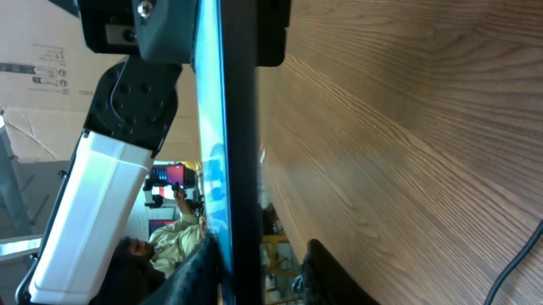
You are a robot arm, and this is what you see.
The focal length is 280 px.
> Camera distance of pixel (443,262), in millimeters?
313 millimeters.
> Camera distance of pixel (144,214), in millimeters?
3425 millimeters.
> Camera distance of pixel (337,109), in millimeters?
526 millimeters.
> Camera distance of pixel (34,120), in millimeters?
685 millimeters.
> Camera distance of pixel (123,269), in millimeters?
326 millimeters.
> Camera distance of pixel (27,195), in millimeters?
3597 millimeters.
